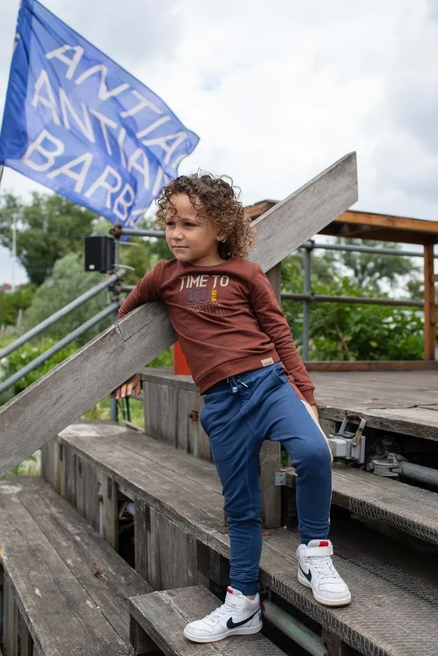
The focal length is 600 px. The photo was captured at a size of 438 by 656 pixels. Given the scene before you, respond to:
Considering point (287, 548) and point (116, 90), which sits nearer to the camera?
point (287, 548)

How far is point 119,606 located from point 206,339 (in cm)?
118

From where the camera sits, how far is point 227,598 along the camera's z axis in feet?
5.14

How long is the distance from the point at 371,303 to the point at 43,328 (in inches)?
99.5

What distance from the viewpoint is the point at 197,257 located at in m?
1.66

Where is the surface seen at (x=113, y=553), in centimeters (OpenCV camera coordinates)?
(-48, 103, 271)

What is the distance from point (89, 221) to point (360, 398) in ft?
149

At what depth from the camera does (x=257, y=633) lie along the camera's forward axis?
60.7 inches

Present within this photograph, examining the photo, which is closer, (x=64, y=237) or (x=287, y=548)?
(x=287, y=548)

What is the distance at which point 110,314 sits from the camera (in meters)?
4.19

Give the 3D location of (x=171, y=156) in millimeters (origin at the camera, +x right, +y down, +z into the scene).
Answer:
(-365, -1312, 4566)

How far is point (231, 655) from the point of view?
140 cm

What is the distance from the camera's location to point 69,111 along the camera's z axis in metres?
4.18

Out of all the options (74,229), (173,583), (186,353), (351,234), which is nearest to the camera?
(186,353)

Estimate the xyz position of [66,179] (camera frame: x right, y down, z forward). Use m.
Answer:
(-1.05, -1.03, 4.13)

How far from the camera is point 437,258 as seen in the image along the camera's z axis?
4.58 m

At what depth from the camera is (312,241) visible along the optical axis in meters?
4.34

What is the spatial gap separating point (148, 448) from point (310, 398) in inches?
71.9

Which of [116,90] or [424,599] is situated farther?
[116,90]

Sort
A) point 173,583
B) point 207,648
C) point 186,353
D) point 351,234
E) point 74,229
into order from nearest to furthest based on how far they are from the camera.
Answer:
point 207,648 → point 186,353 → point 173,583 → point 351,234 → point 74,229

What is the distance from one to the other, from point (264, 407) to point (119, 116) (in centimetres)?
352

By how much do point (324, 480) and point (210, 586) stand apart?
73cm

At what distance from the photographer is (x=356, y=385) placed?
3.21 meters
